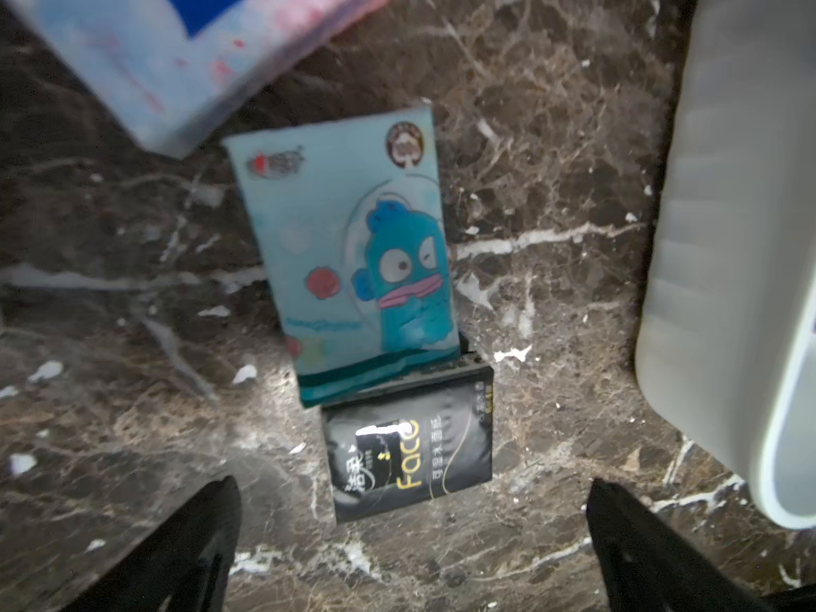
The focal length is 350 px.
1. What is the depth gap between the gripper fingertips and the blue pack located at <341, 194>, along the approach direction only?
Still 2.9 cm.
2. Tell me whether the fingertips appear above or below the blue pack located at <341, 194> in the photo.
The fingertips appear below the blue pack located at <341, 194> in the photo.
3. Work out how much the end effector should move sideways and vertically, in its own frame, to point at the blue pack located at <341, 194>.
You'd move 2.0 cm left and 7.0 cm up.
